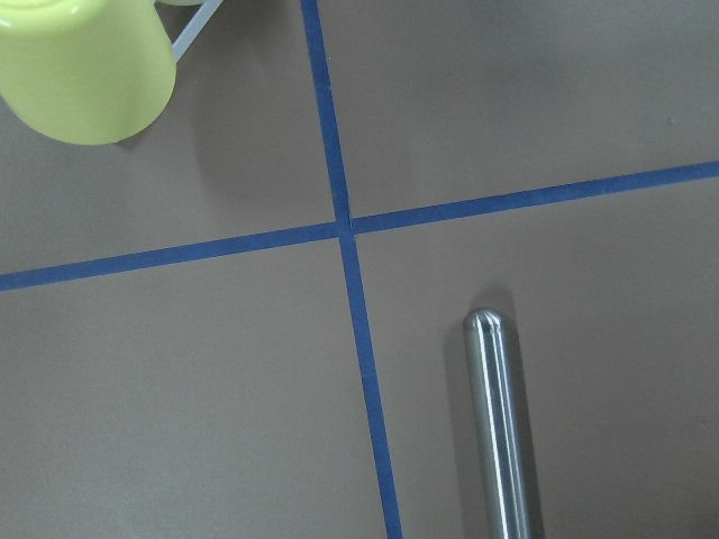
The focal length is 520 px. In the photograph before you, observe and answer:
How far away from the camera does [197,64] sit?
1.018 ft

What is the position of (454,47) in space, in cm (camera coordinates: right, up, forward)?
(5.6, 13.4, 31.1)

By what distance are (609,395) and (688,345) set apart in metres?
0.06

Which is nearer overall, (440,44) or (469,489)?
(440,44)

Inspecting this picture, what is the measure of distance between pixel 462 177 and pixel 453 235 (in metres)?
0.04

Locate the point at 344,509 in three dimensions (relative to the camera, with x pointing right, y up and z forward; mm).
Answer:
(-10, -151, 333)

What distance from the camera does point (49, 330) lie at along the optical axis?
1.056 ft

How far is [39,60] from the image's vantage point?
17.2cm

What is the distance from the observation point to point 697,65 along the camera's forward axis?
0.31 metres

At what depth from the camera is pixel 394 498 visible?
1.094 ft

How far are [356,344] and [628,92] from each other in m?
0.23

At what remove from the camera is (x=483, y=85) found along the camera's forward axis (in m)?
0.31

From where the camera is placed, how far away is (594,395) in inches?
12.99

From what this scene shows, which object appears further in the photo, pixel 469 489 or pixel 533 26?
pixel 469 489

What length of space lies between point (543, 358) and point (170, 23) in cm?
30.3

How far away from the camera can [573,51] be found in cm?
31.3

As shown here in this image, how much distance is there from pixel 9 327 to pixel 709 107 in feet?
1.48

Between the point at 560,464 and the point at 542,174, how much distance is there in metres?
0.18

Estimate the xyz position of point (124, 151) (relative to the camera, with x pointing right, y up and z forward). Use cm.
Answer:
(-14.2, 7.3, 31.4)

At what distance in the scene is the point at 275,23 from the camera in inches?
12.16
